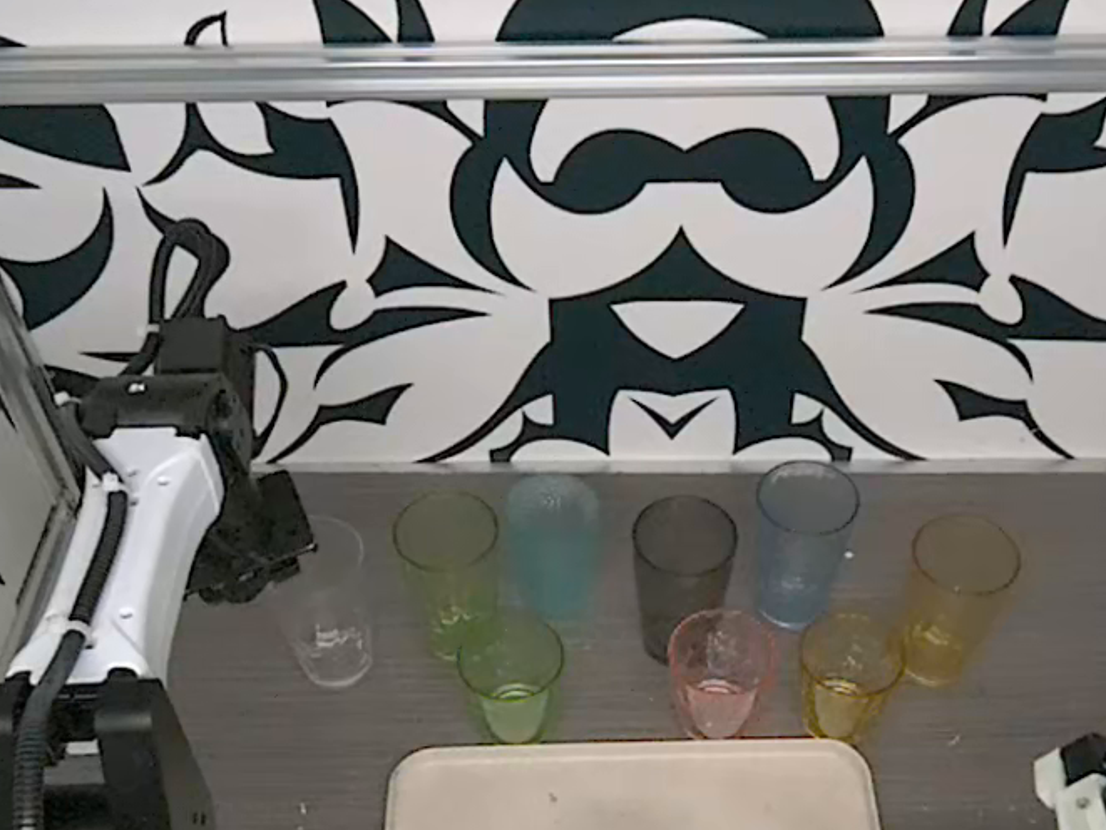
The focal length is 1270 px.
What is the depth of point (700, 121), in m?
1.02
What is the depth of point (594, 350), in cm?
118.2
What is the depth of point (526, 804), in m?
1.00
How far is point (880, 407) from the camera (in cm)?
124.6
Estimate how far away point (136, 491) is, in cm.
66.0
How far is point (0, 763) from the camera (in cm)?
56.3
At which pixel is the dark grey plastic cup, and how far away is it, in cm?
(683, 546), 101.5 cm
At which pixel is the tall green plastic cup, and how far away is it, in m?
(449, 543), 1.001 m
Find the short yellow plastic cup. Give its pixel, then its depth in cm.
(849, 661), 104.6 cm
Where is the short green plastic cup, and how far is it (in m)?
(512, 668), 1.066 m
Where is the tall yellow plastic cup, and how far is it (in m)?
(961, 563), 0.991 m
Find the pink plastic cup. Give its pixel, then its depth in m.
(723, 663), 1.060 m
